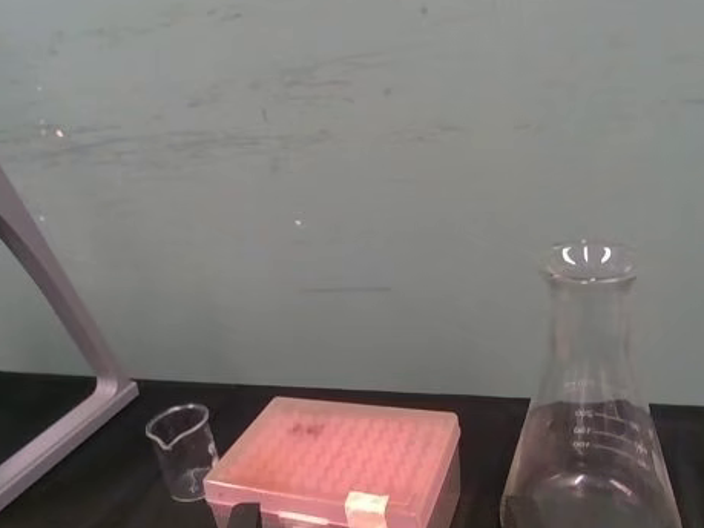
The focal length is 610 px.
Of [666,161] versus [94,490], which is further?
[666,161]

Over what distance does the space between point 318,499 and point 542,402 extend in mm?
112

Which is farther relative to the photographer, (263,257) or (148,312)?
(148,312)

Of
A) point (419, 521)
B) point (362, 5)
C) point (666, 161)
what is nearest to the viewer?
point (419, 521)

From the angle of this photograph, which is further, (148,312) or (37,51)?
(148,312)

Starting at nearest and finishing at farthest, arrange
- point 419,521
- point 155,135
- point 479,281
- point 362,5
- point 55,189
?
point 419,521, point 362,5, point 479,281, point 155,135, point 55,189

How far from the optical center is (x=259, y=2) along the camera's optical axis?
2.108 feet

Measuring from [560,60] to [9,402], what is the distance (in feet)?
1.922

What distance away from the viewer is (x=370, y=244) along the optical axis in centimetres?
70.1

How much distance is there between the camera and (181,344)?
0.852 meters

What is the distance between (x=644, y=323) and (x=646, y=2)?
0.308 metres

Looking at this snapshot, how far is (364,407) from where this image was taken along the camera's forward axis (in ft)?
1.127

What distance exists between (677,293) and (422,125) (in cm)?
31.1

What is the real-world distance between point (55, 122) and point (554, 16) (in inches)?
23.80

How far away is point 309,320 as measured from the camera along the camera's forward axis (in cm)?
76.6

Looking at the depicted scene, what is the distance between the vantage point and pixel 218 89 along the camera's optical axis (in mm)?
692

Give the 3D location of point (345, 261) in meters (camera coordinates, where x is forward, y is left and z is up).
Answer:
(0.720, 0.007, 0.002)

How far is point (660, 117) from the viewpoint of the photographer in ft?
1.840

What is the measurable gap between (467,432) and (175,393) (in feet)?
0.805

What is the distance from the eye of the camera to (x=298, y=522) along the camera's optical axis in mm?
277

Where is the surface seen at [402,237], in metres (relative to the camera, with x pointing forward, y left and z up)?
(0.685, -0.057, 0.029)

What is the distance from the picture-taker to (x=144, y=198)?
2.552 ft

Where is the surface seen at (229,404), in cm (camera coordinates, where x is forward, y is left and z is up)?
(46.9, 9.7, -11.1)
